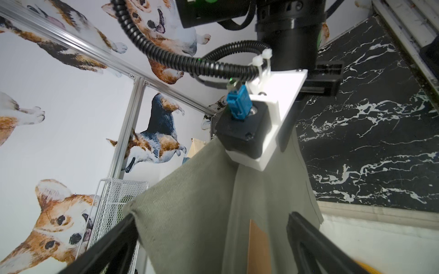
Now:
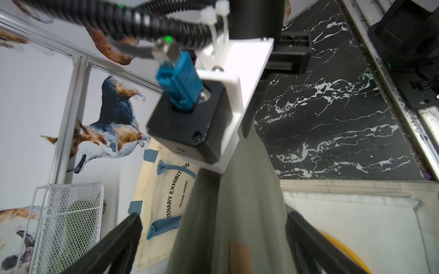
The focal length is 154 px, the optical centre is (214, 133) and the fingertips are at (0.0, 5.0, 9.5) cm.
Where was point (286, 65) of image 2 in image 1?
[319, 89]
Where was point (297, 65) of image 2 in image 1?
[329, 89]
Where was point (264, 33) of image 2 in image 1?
[299, 66]
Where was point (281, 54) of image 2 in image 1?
[314, 81]
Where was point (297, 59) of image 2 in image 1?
[328, 84]
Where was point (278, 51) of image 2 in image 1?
[311, 79]
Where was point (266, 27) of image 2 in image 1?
[301, 61]
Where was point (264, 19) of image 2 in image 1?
[300, 56]
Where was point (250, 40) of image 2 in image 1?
[288, 71]
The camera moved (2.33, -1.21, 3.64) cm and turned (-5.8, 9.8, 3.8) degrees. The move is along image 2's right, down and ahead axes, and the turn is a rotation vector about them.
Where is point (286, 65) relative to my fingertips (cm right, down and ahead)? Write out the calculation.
Match in image 1: (319, 89)
Lens distortion: small
Corrected for the turn = (319, 89) rotated by (5.8, -9.8, -3.8) degrees = (284, 71)
Shift in y = 71 - 65 = 6 px, too small to triangulate
Depth by eye ≈ 11.3 cm
Right of the camera ≈ 5.3 cm
Down from the camera ≈ -4.7 cm
Offset = (right, down, depth) - fingertips = (5.3, -4.7, 11.3) - (0.0, 5.0, 9.5) = (5.3, -9.7, 1.8) cm
Would the fingertips close on that exact spot? no
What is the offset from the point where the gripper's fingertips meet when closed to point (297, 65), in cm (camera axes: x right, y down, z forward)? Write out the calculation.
Match in image 1: (329, 89)
Lens distortion: small
Corrected for the turn = (329, 89) rotated by (5.8, -9.8, -3.8) degrees = (292, 71)
Shift in y = 71 - 65 = 6 px, too small to triangulate
Depth by eye ≈ 11.0 cm
Right of the camera ≈ 6.0 cm
Down from the camera ≈ -4.6 cm
Offset = (right, down, depth) - fingertips = (6.0, -4.6, 11.0) - (0.0, 5.0, 9.5) = (6.0, -9.6, 1.5) cm
Would the fingertips close on that exact spot? no
